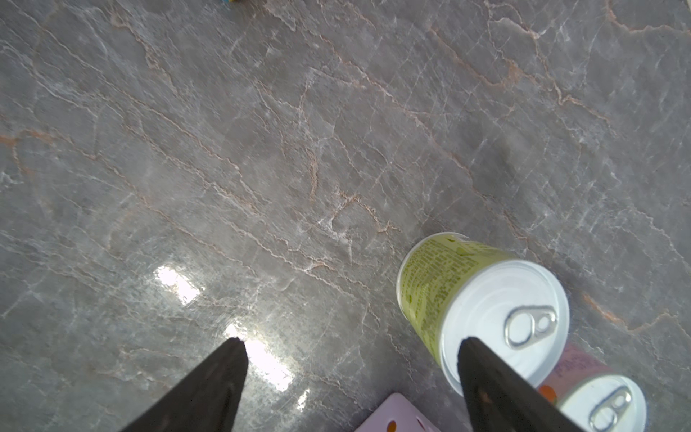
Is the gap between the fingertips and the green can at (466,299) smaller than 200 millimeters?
Yes
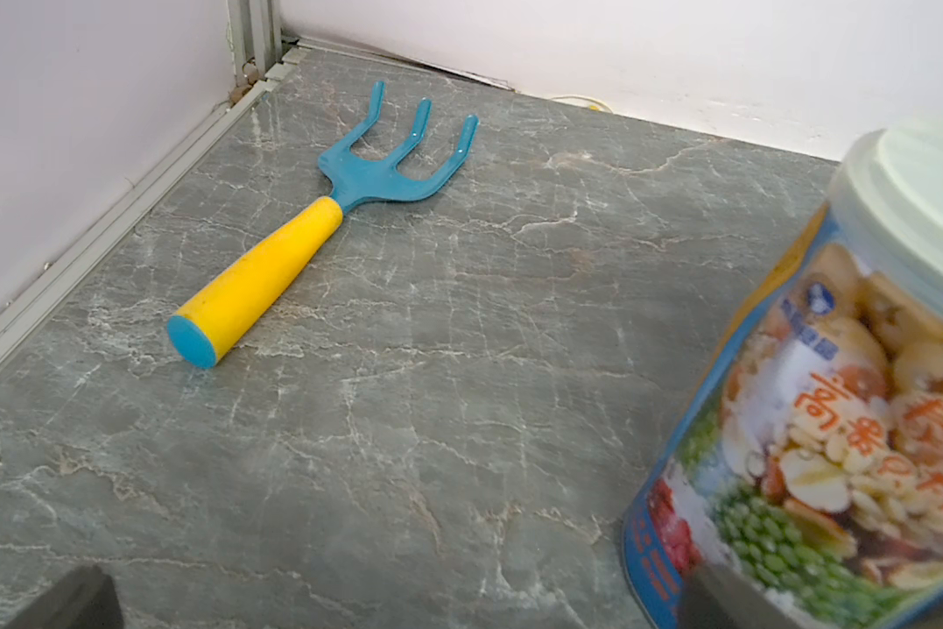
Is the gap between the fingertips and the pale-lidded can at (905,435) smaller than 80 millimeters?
No
